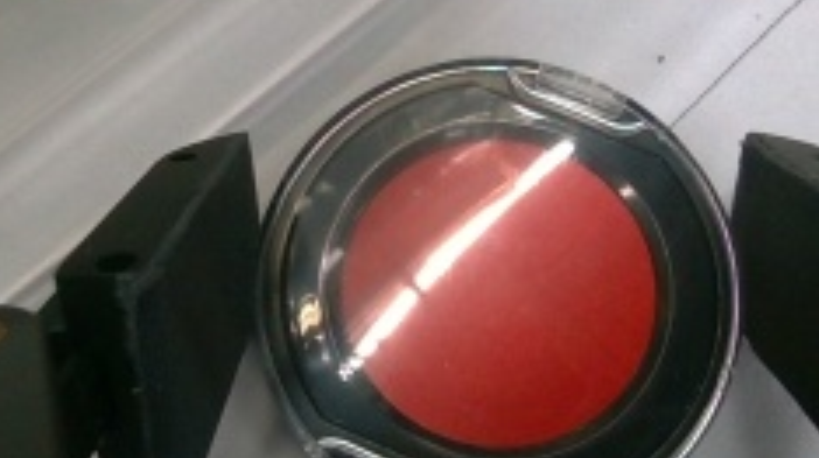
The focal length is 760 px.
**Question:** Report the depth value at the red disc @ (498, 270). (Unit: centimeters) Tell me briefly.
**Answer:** Measured from the camera, the red disc @ (498, 270) is 9.7 cm away.

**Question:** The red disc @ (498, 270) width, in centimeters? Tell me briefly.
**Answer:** The red disc @ (498, 270) has a width of 3.7 cm.

